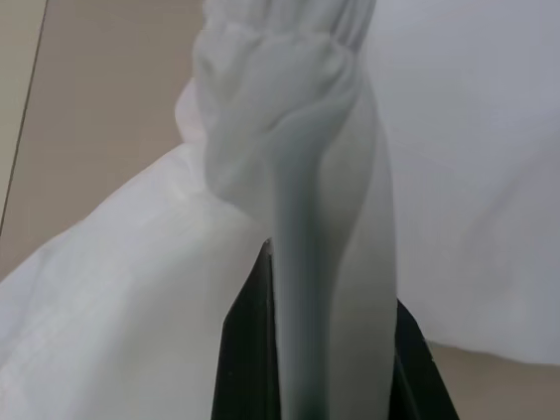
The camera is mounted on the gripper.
Question: Under 100 millimeters from the camera, the surface at (81, 250)? Answer yes or no.
Answer: No

Question: Depth reading at the surface at (15, 264)?
Answer: Approx. 205 millimeters

Question: I want to know how far the surface at (20, 73) is from the camera.
Answer: Approx. 259 millimeters

Question: The surface at (0, 390) and the surface at (55, 102): which one is nearer to the camera?
Answer: The surface at (0, 390)

Question: Compare the depth of the surface at (193, 187) and the surface at (438, 392). Which is farther?
Answer: The surface at (193, 187)

